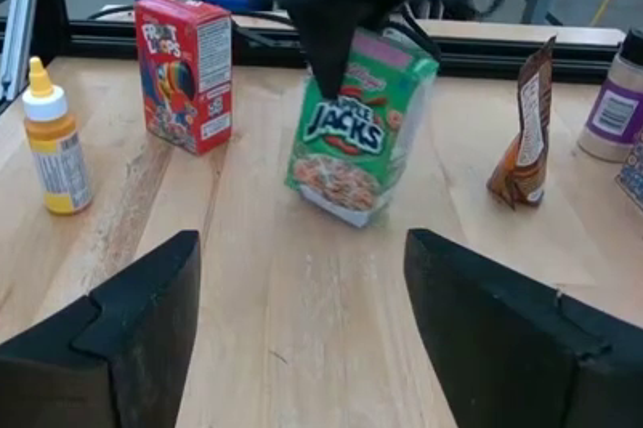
To center on the brown pouch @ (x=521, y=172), the arm must translate right.
To center on the green cereal box @ (x=356, y=129), the arm must translate right.
To center on the yellow bottle, the arm must translate left.
To center on the red box @ (x=181, y=28), the arm must translate left.
Looking down the gripper's axis, the fingertips are behind the red box @ (x=181, y=28) by 31.6 cm.
